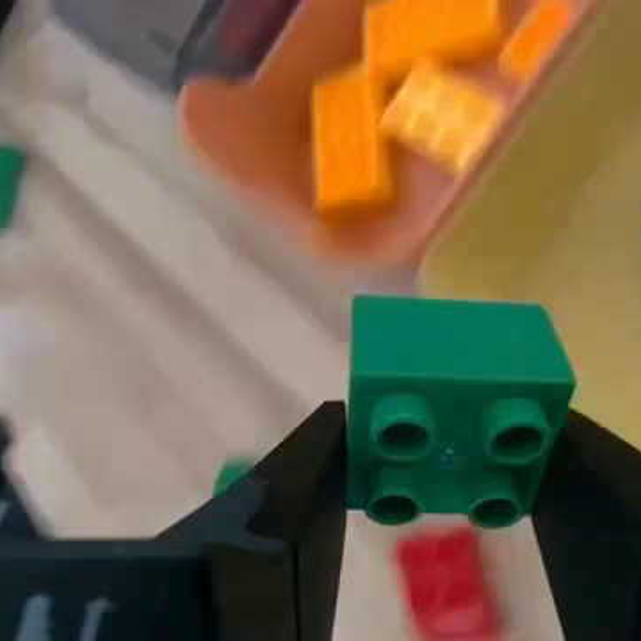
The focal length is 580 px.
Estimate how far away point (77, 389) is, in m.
0.370
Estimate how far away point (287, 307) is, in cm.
30.3
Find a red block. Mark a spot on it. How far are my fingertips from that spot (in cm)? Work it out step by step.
Where the fingertips would meet: pixel (427, 421), depth ≈ 10.9 cm
Red block: pixel (437, 558), depth ≈ 23.4 cm
Ahead = object depth - fingertip depth = 23.4 - 10.9 = 12.5 cm
Right of the fingertips ≈ 1.6 cm
Down from the fingertips ≈ 7.7 cm
Distance = sqrt(ahead^2 + right^2 + down^2) = sqrt(12.5^2 + 1.6^2 + 7.7^2) = 14.8 cm
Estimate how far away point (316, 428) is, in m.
0.091
